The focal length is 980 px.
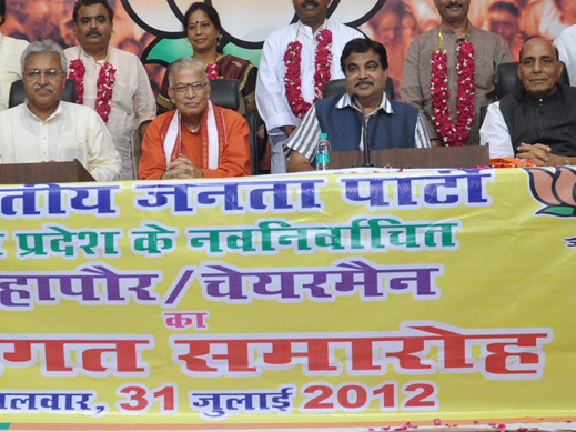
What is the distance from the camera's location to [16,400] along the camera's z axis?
8.82 feet

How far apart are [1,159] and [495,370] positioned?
2.28m

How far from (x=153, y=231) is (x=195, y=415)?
511 millimetres

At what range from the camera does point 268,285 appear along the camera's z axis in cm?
265

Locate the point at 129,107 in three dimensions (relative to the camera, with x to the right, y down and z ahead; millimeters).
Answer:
(-790, -541, 4791)

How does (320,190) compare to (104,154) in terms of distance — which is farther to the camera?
(104,154)

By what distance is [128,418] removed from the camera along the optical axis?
8.76 feet

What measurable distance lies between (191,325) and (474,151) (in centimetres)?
102

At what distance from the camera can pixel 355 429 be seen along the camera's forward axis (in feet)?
8.52

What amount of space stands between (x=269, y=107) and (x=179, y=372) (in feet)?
7.70

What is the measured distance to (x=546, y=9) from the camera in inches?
208

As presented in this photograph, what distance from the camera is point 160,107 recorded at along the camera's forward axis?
506 centimetres

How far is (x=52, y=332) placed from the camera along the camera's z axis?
106 inches

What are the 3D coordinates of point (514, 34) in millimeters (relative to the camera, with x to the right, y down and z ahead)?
(1210, -974, 5314)

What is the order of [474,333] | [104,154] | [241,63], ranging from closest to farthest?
[474,333]
[104,154]
[241,63]

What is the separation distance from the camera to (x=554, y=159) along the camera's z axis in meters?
3.25

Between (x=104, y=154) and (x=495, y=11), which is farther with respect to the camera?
(x=495, y=11)

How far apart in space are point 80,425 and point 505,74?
238 centimetres

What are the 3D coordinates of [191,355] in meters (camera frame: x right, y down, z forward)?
(-0.26, 0.38, 2.66)

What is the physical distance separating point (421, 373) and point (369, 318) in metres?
0.20

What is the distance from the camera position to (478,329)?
265 centimetres

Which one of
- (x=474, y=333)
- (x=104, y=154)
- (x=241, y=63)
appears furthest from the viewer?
(x=241, y=63)
